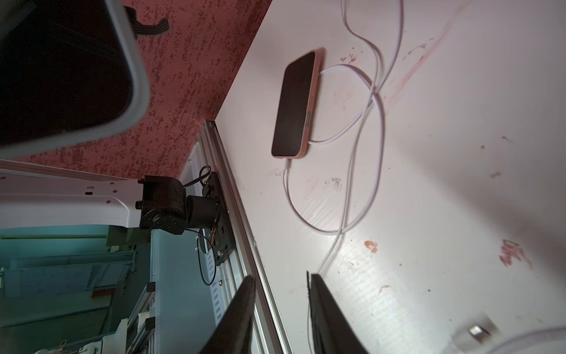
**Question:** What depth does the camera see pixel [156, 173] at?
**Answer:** 679mm

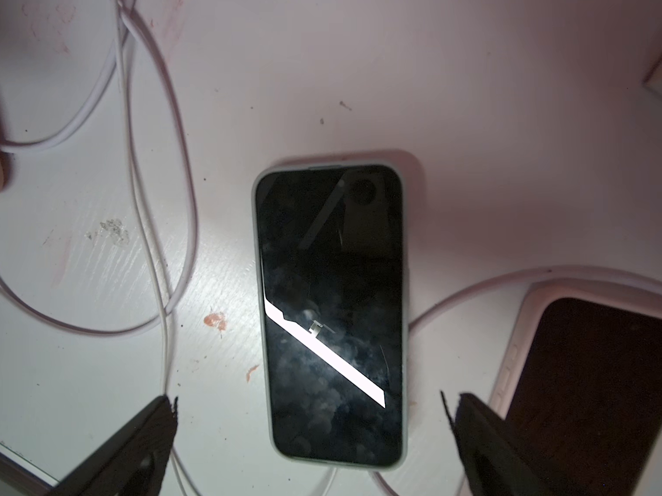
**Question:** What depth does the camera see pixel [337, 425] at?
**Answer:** 157mm

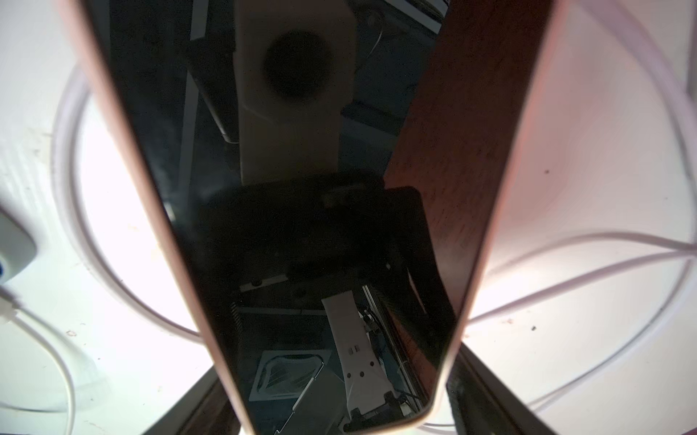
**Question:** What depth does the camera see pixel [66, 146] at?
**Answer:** 77mm

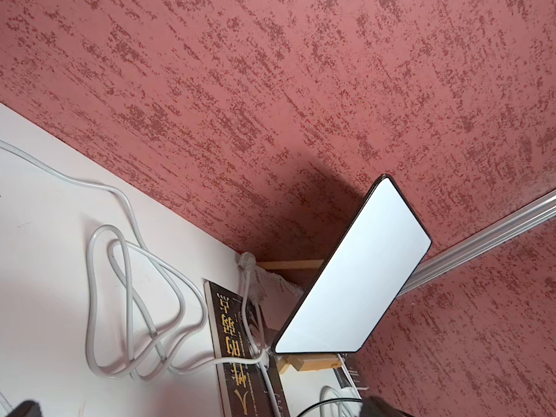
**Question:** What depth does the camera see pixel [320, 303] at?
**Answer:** 530mm

